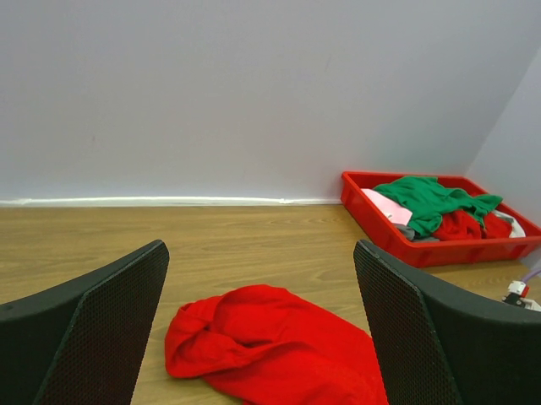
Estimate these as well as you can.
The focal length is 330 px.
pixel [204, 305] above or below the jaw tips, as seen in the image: Below.
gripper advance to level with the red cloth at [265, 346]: 5.5 centimetres.
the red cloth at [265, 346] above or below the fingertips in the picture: Below.
